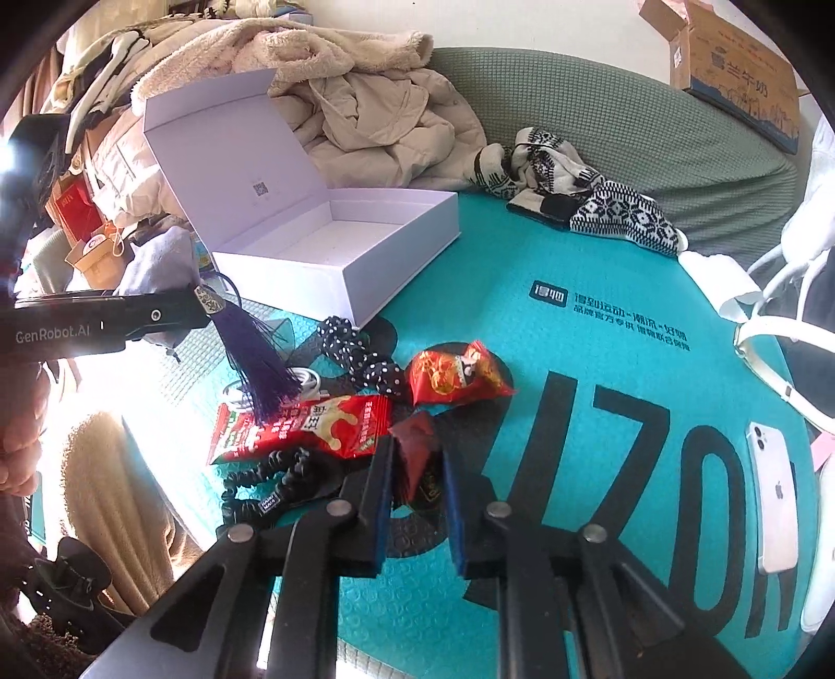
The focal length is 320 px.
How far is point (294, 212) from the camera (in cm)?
41.3
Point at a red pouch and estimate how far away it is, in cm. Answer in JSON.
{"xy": [439, 378], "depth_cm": 20.1}
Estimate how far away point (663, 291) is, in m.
0.319
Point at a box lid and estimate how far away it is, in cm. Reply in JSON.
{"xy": [239, 173], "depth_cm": 34.1}
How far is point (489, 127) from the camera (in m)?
0.516
